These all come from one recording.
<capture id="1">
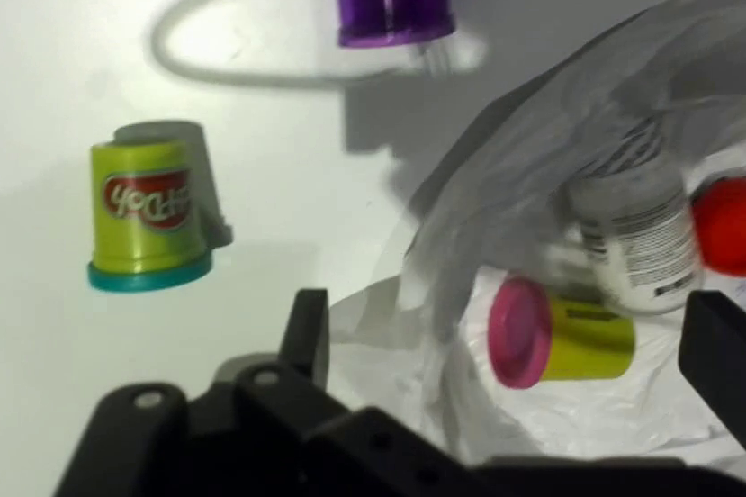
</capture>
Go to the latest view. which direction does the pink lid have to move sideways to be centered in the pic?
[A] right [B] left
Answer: [B] left
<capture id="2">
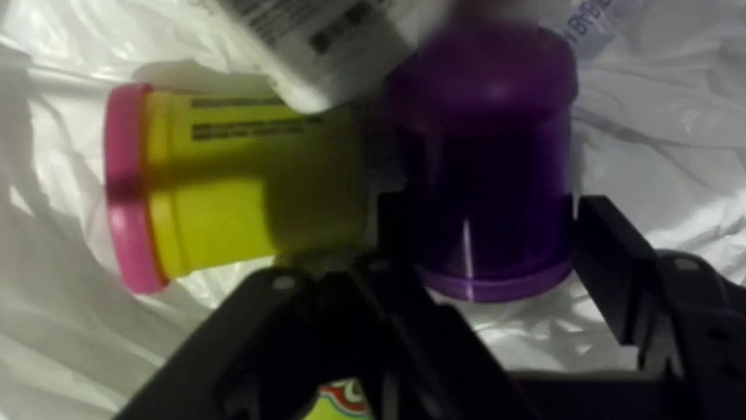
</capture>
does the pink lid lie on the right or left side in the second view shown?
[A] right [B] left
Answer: [B] left
